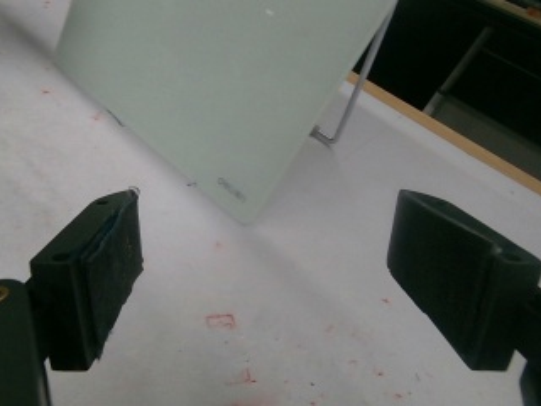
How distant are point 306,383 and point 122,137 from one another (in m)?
0.187

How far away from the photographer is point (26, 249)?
162 millimetres

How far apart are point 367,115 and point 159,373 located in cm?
33.0

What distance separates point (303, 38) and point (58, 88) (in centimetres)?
18.4

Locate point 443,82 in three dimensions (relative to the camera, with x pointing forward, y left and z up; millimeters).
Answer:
(1552, -696, 490)

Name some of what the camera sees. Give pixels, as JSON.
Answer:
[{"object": "thin wire stand", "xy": [354, 97]}]

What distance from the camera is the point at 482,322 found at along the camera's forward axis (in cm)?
7.6

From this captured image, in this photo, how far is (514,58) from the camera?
1396 millimetres

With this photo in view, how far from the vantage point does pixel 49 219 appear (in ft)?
0.585

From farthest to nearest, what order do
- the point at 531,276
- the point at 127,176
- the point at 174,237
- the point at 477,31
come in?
the point at 477,31
the point at 127,176
the point at 174,237
the point at 531,276

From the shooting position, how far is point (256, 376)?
16.0 cm

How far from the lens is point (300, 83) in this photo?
19.8 centimetres

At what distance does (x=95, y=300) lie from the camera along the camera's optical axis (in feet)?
0.223

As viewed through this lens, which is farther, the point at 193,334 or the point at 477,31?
the point at 477,31

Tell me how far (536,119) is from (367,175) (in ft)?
4.838

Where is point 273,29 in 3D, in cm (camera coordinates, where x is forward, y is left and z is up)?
(20.0, -0.1, 9.4)

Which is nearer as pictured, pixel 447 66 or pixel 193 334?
pixel 193 334

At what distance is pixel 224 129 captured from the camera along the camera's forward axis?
22.0 centimetres
